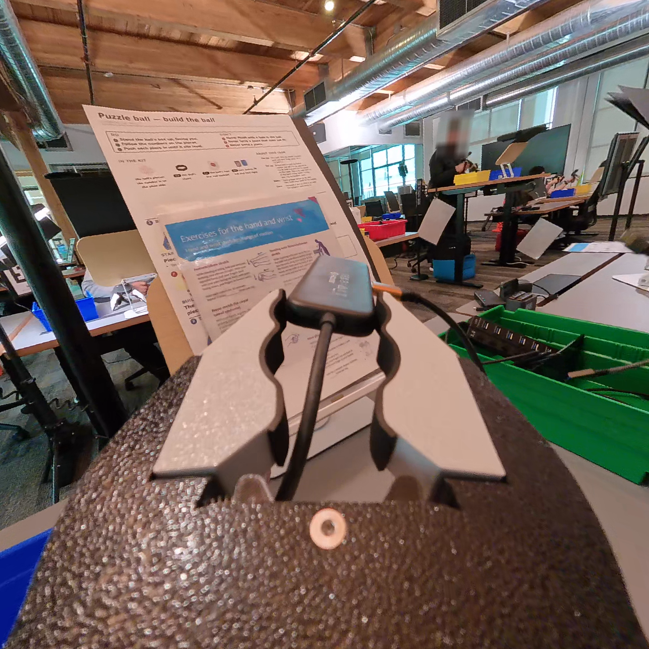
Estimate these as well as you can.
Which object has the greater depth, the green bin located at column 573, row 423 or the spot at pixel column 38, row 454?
The spot at pixel column 38, row 454
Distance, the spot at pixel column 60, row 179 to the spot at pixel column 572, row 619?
1599 mm
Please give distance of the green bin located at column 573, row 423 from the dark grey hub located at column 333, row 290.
398 mm
